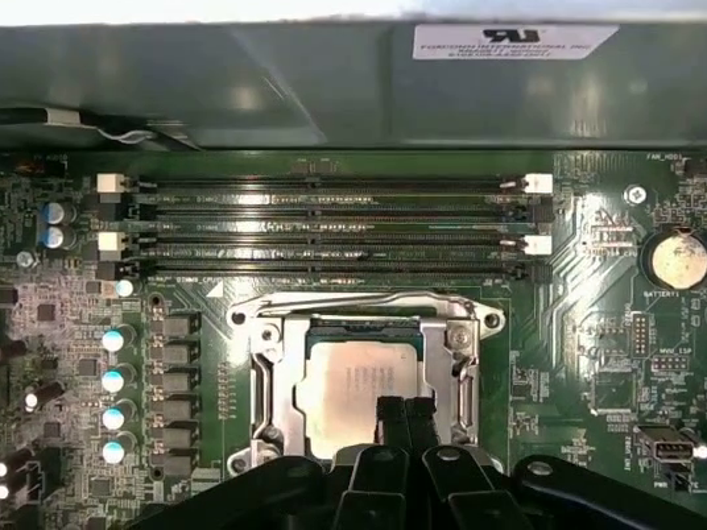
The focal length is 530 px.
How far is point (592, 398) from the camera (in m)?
0.19
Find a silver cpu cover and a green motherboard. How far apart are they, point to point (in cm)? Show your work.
Silver cpu cover: pixel (329, 351), depth: about 18.8 cm
Green motherboard: pixel (614, 266), depth: about 19.2 cm
Offset in the image plane: about 10.9 cm
Depth offset = 19.2 - 18.8 = 0.4 cm
Distance = sqrt(offset in the image plane^2 + depth offset^2) = sqrt(10.9^2 + 0.4^2) = 10.9 cm
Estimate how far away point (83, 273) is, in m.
0.20
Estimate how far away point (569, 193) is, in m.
0.19
